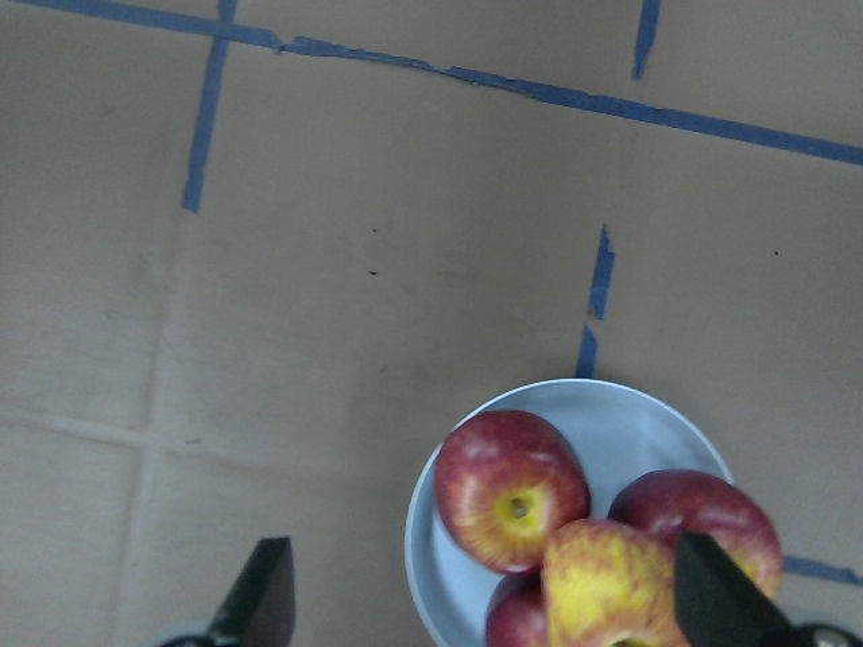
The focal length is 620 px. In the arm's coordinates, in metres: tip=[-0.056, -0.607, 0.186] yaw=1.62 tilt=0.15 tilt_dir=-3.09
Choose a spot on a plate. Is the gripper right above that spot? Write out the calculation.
Plate: at (625, 434)
Where the gripper would land: (462, 465)
Gap right in the image ≈ 0.092 m
Gap up in the image ≈ 0.004 m
Image right, in the arm's axes = (cos(yaw), sin(yaw)) = (cos(1.62), sin(1.62)) = (-0.049, 0.999)
Image up, in the arm's axes = (-sin(yaw), cos(yaw)) = (-0.999, -0.049)
Move = gap right × image right + gap up × image up = 0.092 × (-0.049, 0.999) + 0.004 × (-0.999, -0.049) = (-0.009, 0.092) m
Target = tip + move = (-0.056, -0.607) + (-0.009, 0.092) = (-0.065, -0.515) m
Distance to move = √((-0.009)² + 0.092²) = 0.092 m
Lined up (within 0.02 m)? 0.092 ≥ 0.02, so no
